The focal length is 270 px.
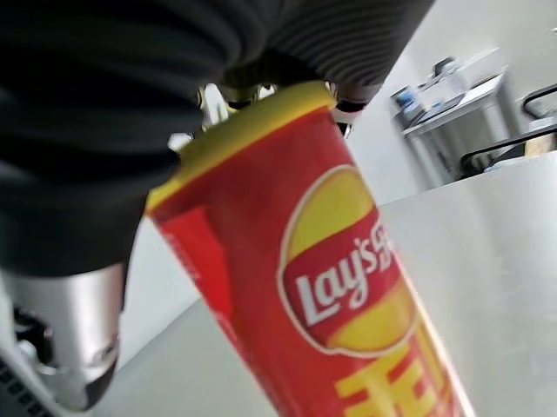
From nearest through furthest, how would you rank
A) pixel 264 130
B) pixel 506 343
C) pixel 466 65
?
pixel 264 130 < pixel 506 343 < pixel 466 65

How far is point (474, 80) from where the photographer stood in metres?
1.48

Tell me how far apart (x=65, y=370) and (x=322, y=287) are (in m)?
0.07

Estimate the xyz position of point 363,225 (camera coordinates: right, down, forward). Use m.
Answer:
(0.028, 0.001, 0.078)

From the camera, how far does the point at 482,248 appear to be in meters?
0.30

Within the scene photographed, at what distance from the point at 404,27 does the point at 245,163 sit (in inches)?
2.07

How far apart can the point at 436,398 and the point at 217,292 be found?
77 mm

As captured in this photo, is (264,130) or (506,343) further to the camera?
(506,343)

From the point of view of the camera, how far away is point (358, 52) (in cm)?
7.4

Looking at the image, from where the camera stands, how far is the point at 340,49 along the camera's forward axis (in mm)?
71

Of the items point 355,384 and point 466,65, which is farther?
point 466,65

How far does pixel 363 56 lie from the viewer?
0.08 metres

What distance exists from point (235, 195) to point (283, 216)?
0.55 inches

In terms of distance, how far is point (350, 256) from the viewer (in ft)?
0.25

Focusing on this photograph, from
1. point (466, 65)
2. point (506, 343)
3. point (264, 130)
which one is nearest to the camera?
point (264, 130)

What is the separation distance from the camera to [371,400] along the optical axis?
0.08 m

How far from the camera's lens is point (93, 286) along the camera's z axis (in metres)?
0.06

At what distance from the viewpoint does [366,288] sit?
0.257ft

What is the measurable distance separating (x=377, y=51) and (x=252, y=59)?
3.5 cm

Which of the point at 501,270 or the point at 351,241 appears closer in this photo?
the point at 351,241

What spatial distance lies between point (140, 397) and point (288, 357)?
20.23 inches

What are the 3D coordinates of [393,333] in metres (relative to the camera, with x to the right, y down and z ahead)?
(0.038, 0.033, 0.081)

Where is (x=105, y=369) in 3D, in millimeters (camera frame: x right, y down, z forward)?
(-43, 40, 74)
